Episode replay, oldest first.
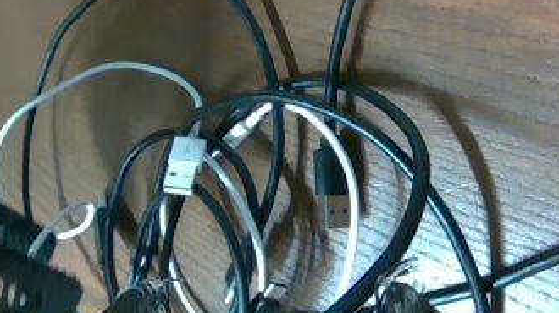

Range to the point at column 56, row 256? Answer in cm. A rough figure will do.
34 cm

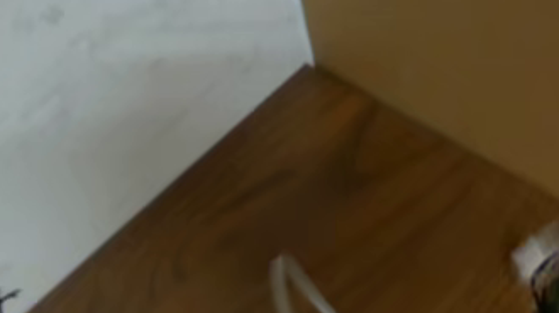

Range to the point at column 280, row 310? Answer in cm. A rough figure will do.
32 cm

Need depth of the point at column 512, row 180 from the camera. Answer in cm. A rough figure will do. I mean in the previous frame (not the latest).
18 cm

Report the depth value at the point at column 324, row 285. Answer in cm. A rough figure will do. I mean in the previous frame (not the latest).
22 cm

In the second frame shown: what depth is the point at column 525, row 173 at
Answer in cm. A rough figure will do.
34 cm

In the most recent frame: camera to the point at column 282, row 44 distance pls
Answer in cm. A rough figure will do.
40 cm

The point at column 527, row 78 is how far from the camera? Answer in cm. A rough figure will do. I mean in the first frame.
18 cm

